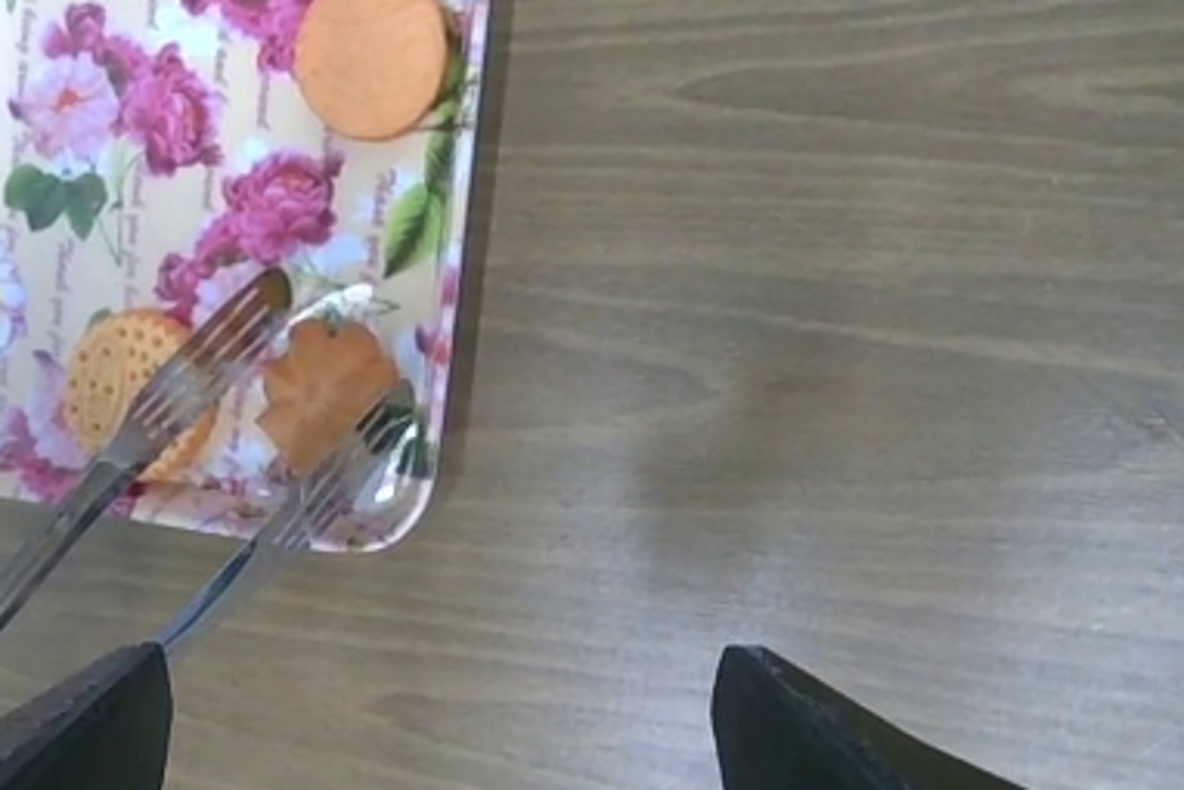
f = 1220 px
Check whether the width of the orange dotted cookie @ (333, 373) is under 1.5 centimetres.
no
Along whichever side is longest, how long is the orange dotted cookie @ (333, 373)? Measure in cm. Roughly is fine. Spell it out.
four centimetres
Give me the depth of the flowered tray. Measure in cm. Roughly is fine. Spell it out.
thirty-five centimetres
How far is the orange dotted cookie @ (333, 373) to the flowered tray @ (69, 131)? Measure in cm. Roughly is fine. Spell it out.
eleven centimetres
